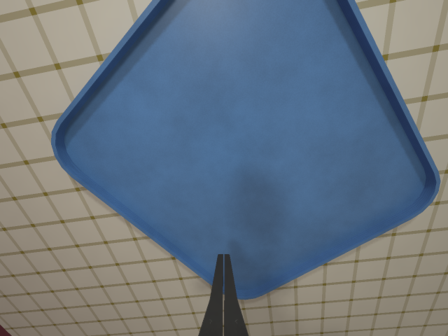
> At what distance from the camera does the tray seen at <249, 136> appear?
17.6 cm
> At what distance from the camera does point <433, 82> appear?
15.9 cm
> At what distance from the camera does point <279, 329> appear?
29.7 cm
> At what distance from the camera does point <265, 257> appear?
23.4 cm
> At what distance from the camera does point <83, 316> appear?
29.3 cm
> At what distance from the camera does point <262, 63> appear?
15.3 cm
> What depth does the camera see point <367, 326> at?
29.0 cm
> What distance separates point <394, 294> from the camera?
26.1 cm
